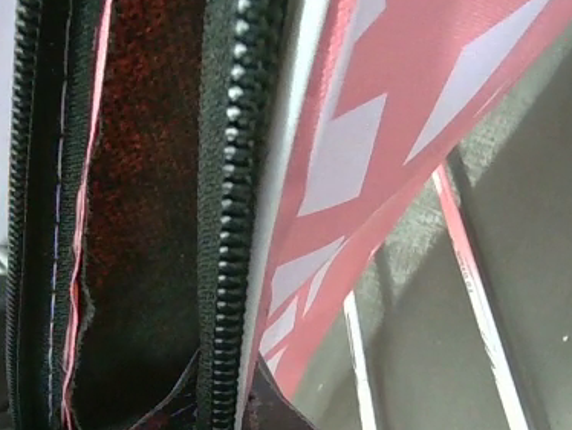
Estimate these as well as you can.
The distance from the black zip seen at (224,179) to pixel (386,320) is 24.9 cm.
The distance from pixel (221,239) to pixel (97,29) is 3.8 cm.
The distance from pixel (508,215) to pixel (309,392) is 15.6 cm.
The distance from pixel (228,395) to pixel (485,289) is 20.9 cm.
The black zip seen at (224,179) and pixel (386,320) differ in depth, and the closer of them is the black zip seen at (224,179).
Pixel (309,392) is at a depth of 35.0 cm.
